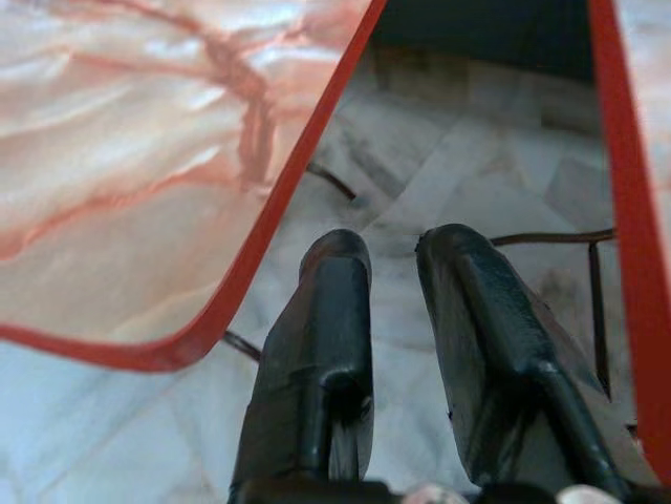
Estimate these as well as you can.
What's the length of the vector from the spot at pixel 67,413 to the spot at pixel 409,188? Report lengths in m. 0.842 m.
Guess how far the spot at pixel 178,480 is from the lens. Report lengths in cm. 76.2 cm.
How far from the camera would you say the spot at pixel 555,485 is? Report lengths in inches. 3.6 in.
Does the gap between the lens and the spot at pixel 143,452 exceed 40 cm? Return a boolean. True
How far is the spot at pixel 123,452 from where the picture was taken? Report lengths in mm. 787 mm.
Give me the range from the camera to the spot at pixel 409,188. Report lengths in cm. 97.0 cm.
